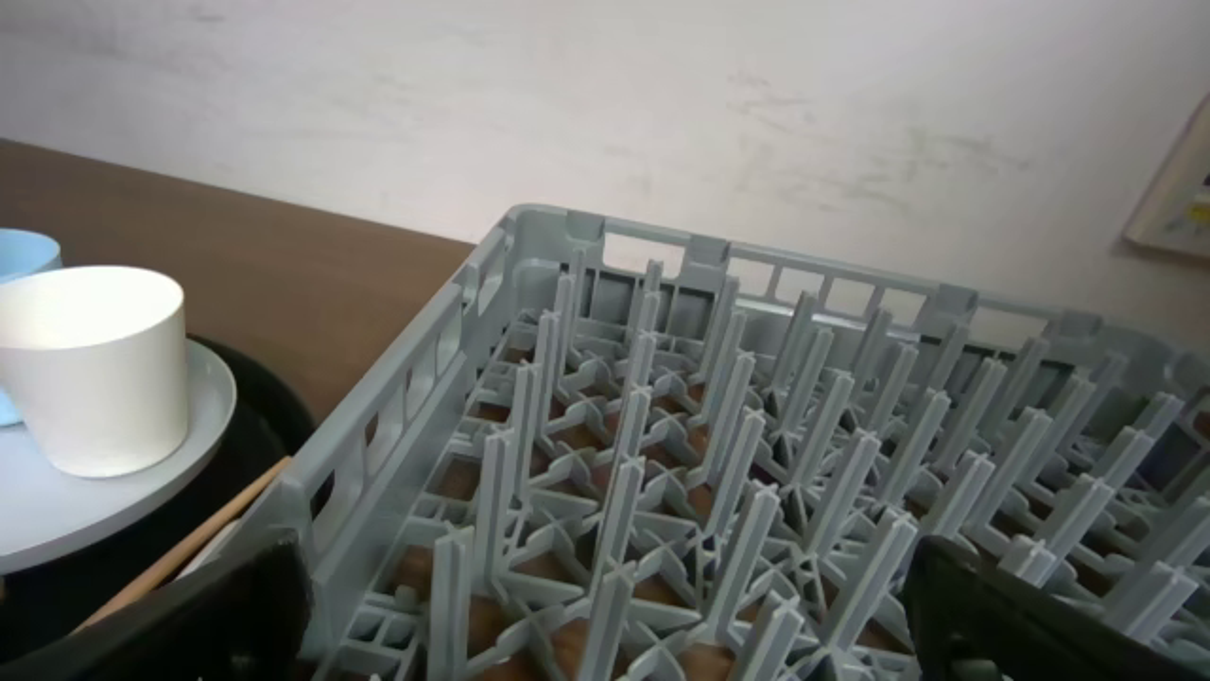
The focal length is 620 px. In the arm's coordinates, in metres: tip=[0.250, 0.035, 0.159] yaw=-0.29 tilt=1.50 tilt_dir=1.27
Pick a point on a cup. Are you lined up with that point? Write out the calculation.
Cup: at (95, 375)
Going straight down, the gripper lands: below the picture
Gap right in the picture ≈ -0.200 m
Gap up in the picture ≈ 0.149 m
Picture right, in the arm's axes = (cos(yaw), sin(yaw)) = (cos(-0.29), sin(-0.29)) = (0.958, -0.286)
Picture up, in the arm's axes = (-sin(yaw), cos(yaw)) = (0.286, 0.958)
Move = gap right * picture right + gap up * picture up = -0.200 * (0.958, -0.286) + 0.149 * (0.286, 0.958) = (-0.149, 0.200) m
New position = tip + move = (0.250, 0.035) + (-0.149, 0.200) = (0.101, 0.235) m
Length of the move = sqrt((-0.149)^2 + 0.200^2) = 0.249 m
Lined up (within 0.02 m)? 0.249 >= 0.02, so no
